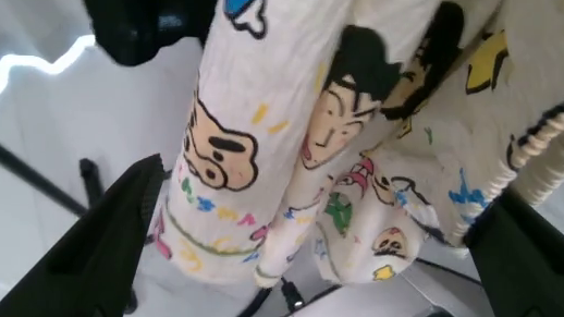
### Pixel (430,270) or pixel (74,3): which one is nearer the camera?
Pixel (430,270) is closer.

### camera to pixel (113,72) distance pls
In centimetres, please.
That's 101.2 cm.

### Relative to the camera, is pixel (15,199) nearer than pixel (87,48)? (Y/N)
Y

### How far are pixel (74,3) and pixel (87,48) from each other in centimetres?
Straight line: 14.7 cm.

